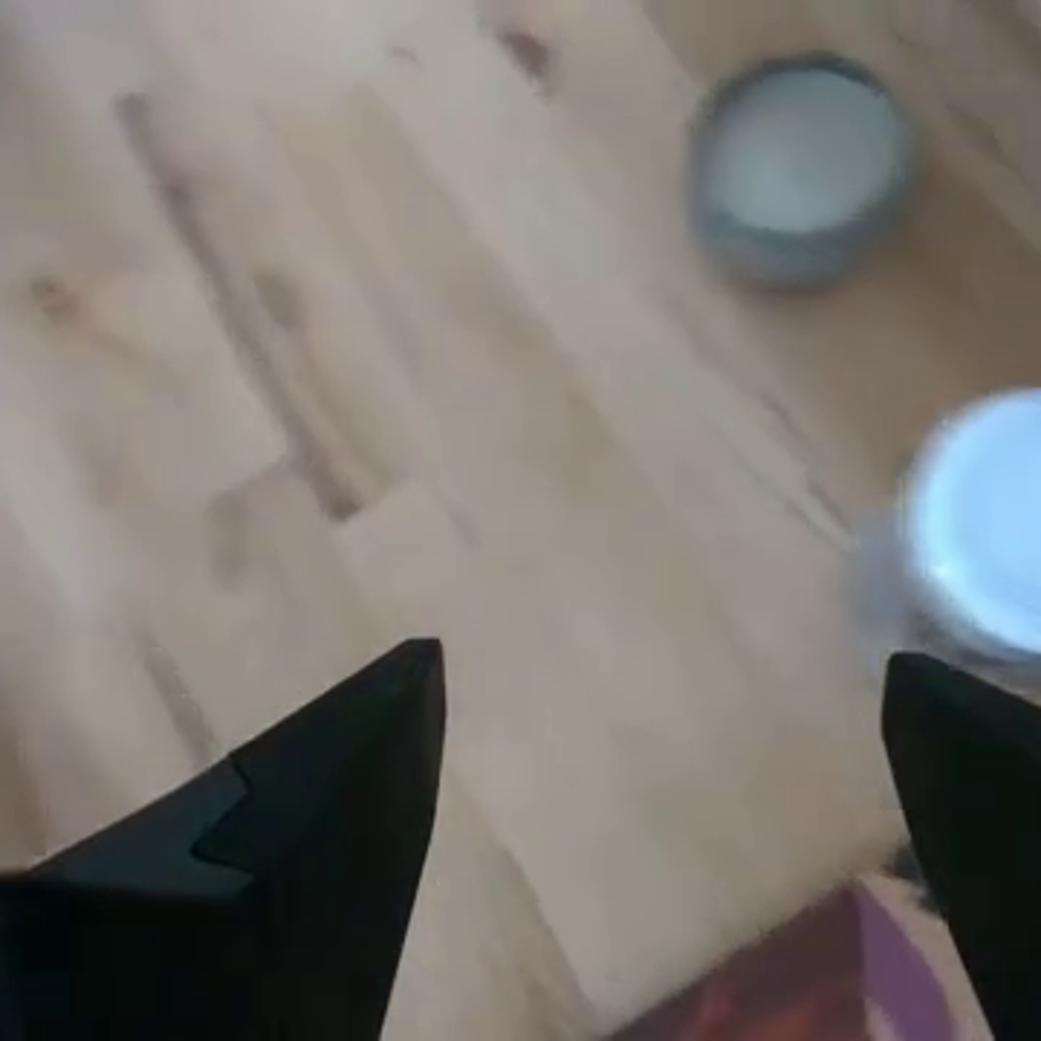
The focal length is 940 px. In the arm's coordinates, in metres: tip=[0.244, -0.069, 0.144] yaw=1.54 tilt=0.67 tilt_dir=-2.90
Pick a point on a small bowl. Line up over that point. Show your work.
Small bowl: pixel (787, 215)
Spot straight below the gripper: (740, 749)
Offset right in the image ≈ 0.021 m
Offset up in the image ≈ 0.138 m
Image right, in the arm's axes = (cos(yaw), sin(yaw)) = (cos(1.54), sin(1.54)) = (0.031, 1.000)
Image up, in the arm's axes = (-sin(yaw), cos(yaw)) = (-1.000, 0.031)
Move = offset right × image right + offset up × image up = 0.021 × (0.031, 1.000) + 0.138 × (-1.000, 0.031) = (-0.137, 0.025) m
Target = tip + move = (0.244, -0.069) + (-0.137, 0.025) = (0.107, -0.044) m
Distance to move = √((-0.137)² + 0.025²) = 0.139 m
Lined up before the move (within 0.02 m)? 0.139 ≥ 0.02, so no
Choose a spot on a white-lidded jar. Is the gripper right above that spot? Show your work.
White-lidded jar: pixel (1036, 565)
Spot straight below the gripper: (740, 749)
Offset right in the image ≈ 0.053 m
Offset up in the image ≈ 0.023 m
Image right, in the arm's axes = (cos(yaw), sin(yaw)) = (cos(1.54), sin(1.54)) = (0.031, 1.000)
Image up, in the arm's axes = (-sin(yaw), cos(yaw)) = (-1.000, 0.031)
Move = offset right × image right + offset up × image up = 0.053 × (0.031, 1.000) + 0.023 × (-1.000, 0.031) = (-0.021, 0.054) m
Target = tip + move = (0.244, -0.069) + (-0.021, 0.054) = (0.223, -0.015) m
Distance to move = √((-0.021)² + 0.054²) = 0.058 m
Lined up (within 0.02 m)? 0.058 ≥ 0.02, so no
